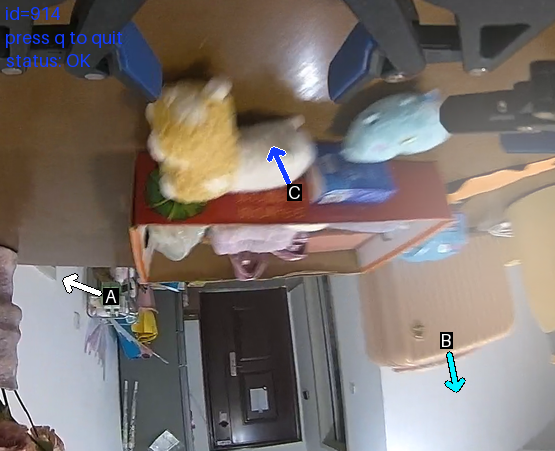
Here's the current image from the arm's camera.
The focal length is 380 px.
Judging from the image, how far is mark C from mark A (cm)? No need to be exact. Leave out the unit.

160

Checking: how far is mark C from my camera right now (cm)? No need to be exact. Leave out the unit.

27

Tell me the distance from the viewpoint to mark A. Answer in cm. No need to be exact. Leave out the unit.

152

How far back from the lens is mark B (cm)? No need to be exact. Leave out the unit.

270

